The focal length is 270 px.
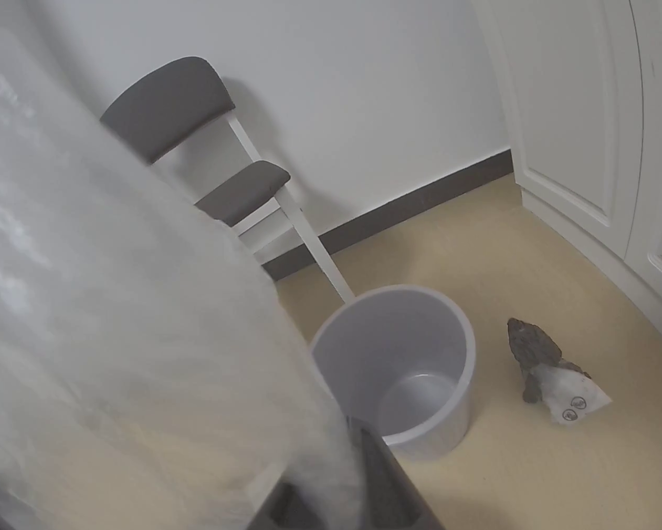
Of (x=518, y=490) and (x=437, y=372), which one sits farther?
(x=437, y=372)

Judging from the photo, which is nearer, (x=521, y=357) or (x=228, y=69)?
(x=521, y=357)

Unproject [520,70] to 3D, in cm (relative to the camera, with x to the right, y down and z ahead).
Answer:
(38.8, -41.3, 42.1)

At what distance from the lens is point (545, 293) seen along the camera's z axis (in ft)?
1.616

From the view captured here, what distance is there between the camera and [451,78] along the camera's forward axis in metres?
0.695

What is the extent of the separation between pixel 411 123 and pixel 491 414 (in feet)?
2.643

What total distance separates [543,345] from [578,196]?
347 millimetres

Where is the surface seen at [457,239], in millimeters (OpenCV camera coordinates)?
(377, -78, 763)

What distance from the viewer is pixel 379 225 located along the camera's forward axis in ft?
3.202

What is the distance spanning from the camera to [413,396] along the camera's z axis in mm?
479

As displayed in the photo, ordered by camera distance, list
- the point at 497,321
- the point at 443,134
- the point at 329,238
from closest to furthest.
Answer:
the point at 497,321
the point at 443,134
the point at 329,238

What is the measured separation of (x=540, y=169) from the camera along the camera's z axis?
532mm

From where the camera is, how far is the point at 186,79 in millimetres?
569

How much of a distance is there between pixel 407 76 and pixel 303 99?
1.027ft

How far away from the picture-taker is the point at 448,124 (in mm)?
780

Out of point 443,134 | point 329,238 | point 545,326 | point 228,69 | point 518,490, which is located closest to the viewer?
point 518,490

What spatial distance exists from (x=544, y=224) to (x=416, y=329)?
1.781 ft

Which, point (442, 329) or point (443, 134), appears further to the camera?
point (443, 134)

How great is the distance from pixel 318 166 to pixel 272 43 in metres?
0.393

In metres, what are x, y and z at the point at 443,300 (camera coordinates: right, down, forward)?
(0.146, 0.045, 0.332)

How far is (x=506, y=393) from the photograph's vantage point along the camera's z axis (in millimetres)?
397

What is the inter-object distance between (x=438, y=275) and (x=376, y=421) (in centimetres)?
40.7

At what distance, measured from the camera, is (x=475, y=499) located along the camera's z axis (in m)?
0.296
